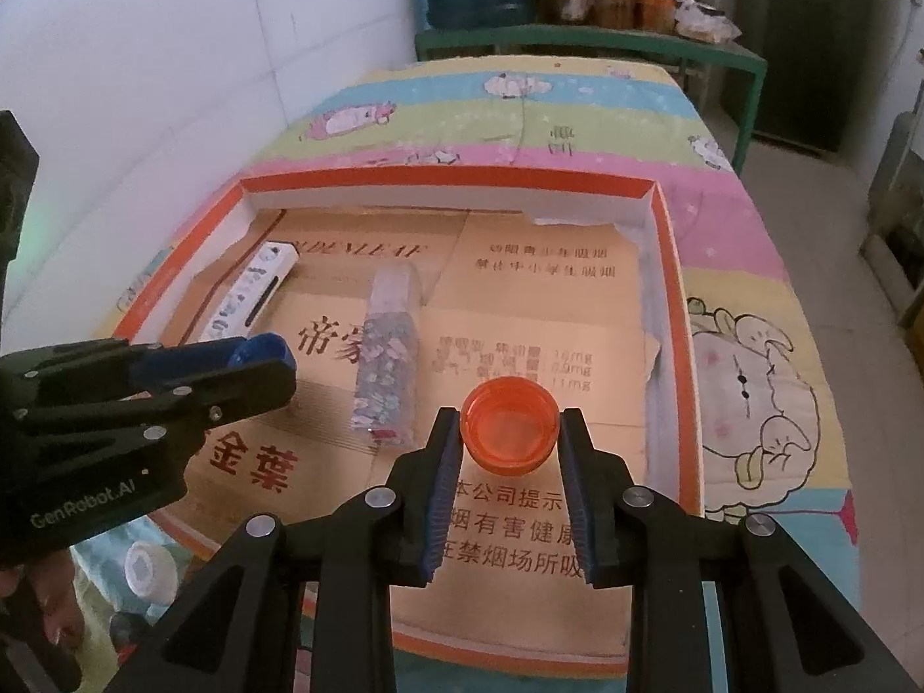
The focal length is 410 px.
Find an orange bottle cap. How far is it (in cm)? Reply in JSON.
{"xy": [511, 424], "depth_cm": 12.1}
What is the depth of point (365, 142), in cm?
33.9
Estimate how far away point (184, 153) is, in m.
0.28
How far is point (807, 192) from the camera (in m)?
1.25
